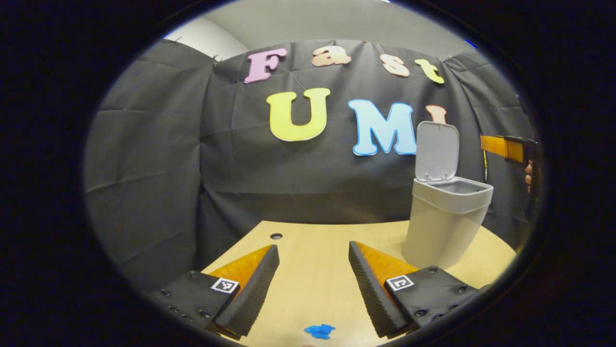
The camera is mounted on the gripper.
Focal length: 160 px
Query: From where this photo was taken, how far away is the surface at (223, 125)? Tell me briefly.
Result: 789 millimeters, roughly.
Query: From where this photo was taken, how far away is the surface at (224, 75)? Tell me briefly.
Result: 750 millimeters, roughly.
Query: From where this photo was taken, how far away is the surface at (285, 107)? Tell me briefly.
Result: 731 millimeters, roughly.
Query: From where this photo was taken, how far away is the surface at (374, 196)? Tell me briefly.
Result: 732 millimeters, roughly.
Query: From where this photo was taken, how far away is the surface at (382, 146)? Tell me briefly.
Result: 690 millimeters, roughly.
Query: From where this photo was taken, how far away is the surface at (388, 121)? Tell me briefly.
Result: 666 millimeters, roughly.
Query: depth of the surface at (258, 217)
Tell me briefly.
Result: About 845 millimeters.
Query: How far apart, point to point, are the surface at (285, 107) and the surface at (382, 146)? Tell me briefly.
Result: roughly 550 millimeters
